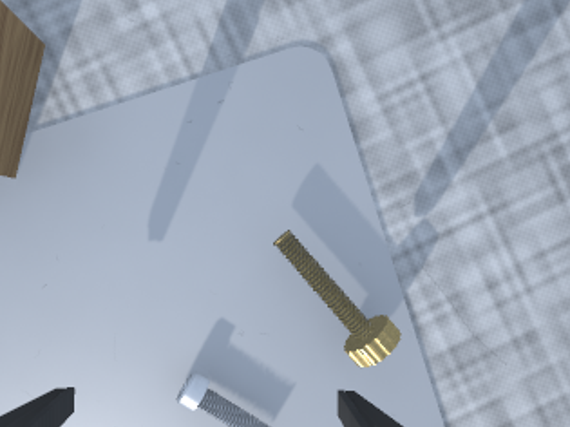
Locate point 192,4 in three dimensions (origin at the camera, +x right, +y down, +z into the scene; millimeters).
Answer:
(-34, -76, 173)

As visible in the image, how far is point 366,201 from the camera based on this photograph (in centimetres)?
17.9

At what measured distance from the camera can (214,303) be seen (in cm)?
17.0

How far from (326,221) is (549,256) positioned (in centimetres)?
8.5

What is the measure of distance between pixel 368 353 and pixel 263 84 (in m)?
0.102

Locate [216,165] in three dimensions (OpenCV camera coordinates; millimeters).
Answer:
(-26, -17, 171)

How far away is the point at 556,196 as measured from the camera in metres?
0.190

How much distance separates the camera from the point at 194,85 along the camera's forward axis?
17.1cm

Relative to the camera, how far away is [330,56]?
0.179 meters

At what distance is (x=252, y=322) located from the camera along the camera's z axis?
6.77 inches

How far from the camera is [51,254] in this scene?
162mm

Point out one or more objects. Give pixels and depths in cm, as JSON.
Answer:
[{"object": "bolt", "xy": [223, 409], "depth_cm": 16.1}]

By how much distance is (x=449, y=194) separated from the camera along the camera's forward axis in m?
0.185
